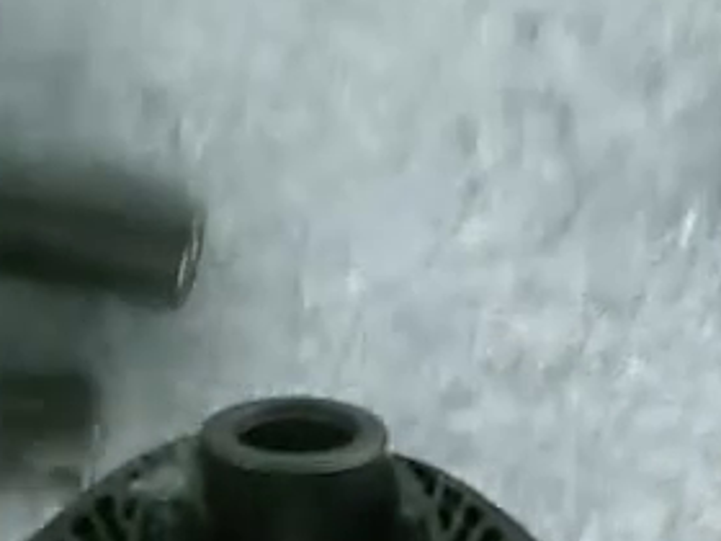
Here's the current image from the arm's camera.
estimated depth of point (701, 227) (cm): 21.2
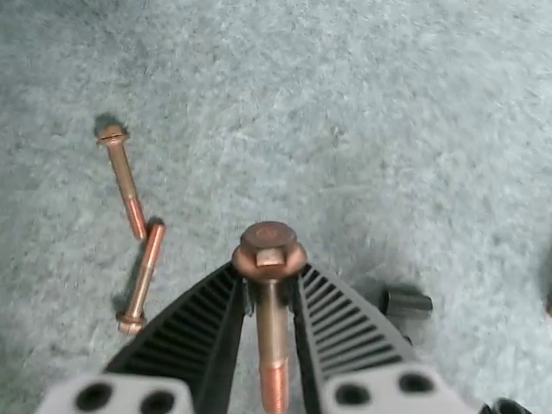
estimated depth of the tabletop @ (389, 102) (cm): 28.6
